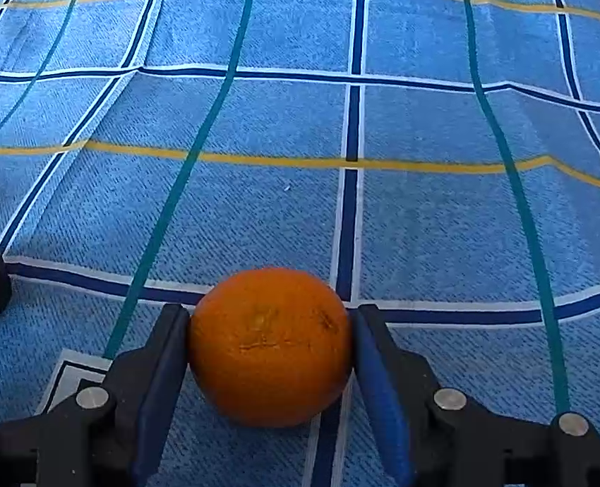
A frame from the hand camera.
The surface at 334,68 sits 25.1 cm from the camera.
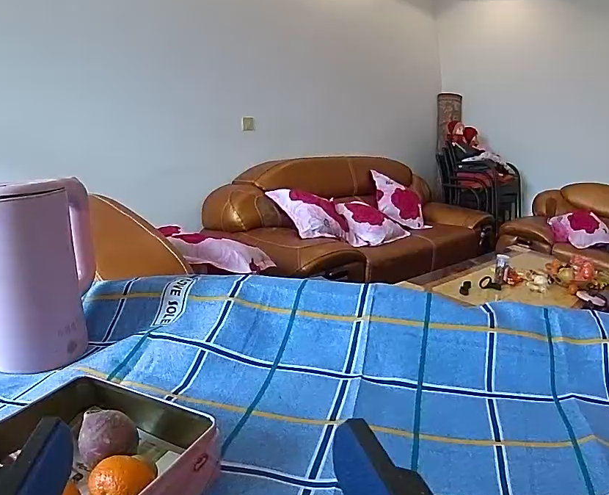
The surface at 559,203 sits 338.5 cm from the camera.
